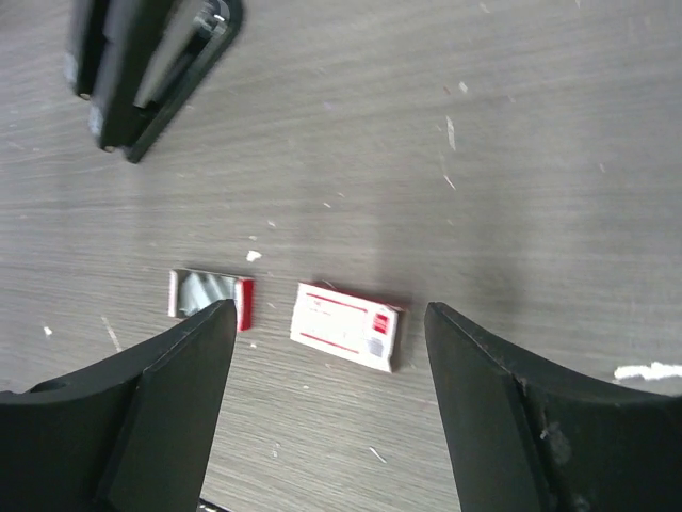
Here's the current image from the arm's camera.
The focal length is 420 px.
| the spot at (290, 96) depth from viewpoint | 11 inches |
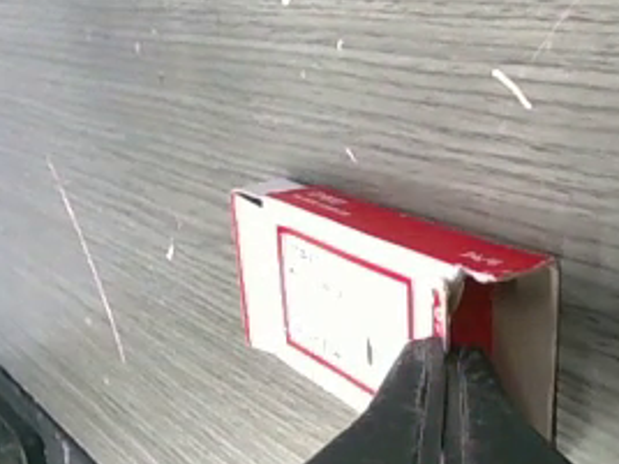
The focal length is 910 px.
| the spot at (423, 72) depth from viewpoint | 6 inches |
